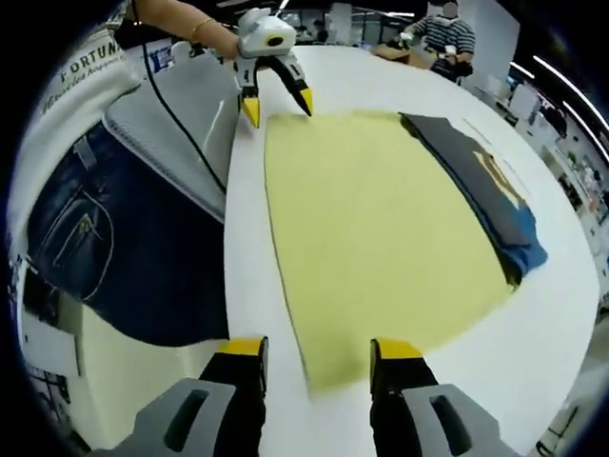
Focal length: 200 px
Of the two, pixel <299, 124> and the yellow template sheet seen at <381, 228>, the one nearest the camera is the yellow template sheet seen at <381, 228>.
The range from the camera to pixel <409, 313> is 14.5cm.
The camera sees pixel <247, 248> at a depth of 17.3cm.
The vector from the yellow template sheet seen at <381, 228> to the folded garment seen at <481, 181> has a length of 21.3cm.
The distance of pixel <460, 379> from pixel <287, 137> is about 34.6cm.
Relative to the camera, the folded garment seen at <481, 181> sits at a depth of 22.0cm.
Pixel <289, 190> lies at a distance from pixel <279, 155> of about 6.5cm.
